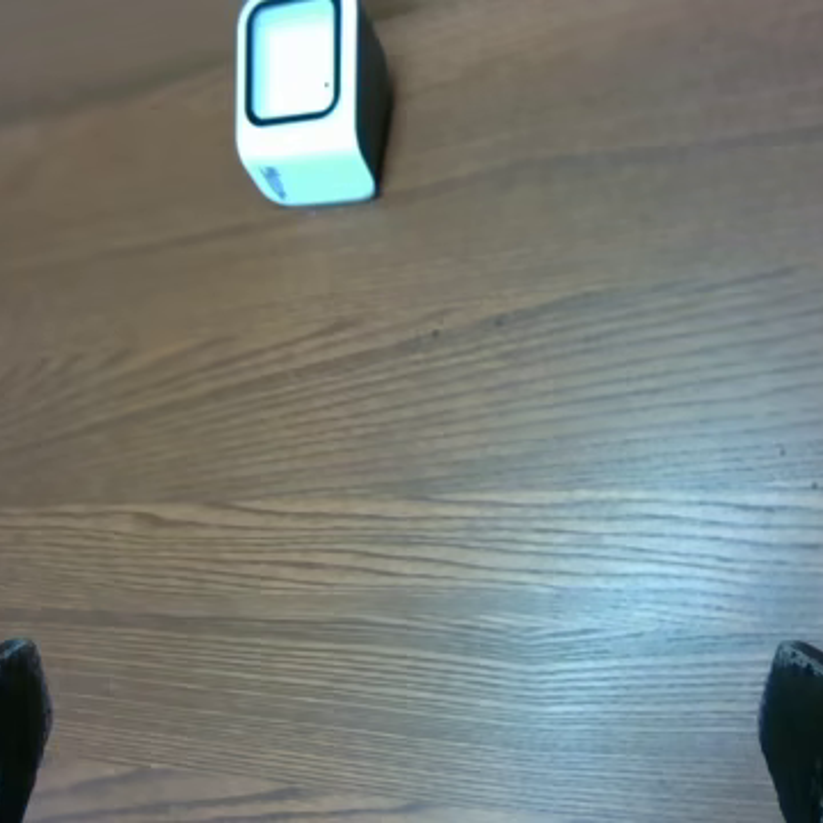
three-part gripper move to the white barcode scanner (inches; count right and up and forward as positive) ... -2.3, +1.8, +17.3
